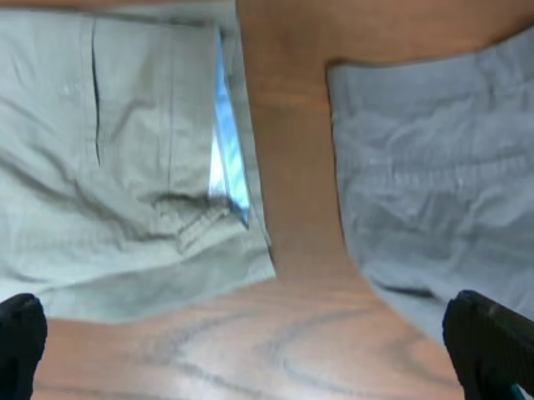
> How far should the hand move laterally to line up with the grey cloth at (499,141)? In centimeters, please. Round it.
Roughly 24 cm right for the grey cloth at (499,141).
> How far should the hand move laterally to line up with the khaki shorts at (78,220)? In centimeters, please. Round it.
Roughly 14 cm left for the khaki shorts at (78,220).
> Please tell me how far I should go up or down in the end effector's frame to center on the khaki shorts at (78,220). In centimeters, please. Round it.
The gripper's vertical error to the khaki shorts at (78,220), expressed in its own frame, is 12 cm down.
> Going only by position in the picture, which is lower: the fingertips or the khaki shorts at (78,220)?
The fingertips are lower in the picture.
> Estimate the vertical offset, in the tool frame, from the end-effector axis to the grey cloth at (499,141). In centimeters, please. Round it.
The up/down move of the end effector in its own frame that lines it up with the grey cloth at (499,141) is 9 cm down.
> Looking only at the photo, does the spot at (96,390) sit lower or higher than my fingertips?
In the photo, the spot at (96,390) appears lower than the fingertips.
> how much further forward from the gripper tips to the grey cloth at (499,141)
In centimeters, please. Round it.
Approx. 30 cm.
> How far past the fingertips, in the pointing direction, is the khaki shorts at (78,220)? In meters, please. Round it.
That'd be 0.22 m.
